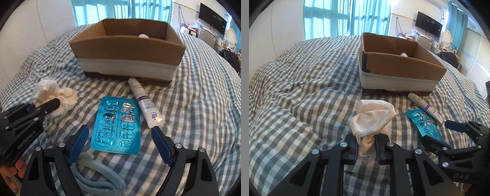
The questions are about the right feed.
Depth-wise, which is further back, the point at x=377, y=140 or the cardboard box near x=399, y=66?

the cardboard box near x=399, y=66

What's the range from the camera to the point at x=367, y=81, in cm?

approximately 18.9cm

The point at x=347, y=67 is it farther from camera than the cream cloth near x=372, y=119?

yes

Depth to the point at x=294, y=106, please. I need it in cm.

approximately 15.9cm

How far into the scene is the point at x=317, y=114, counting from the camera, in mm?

approximately 161mm

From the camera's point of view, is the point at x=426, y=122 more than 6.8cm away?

yes

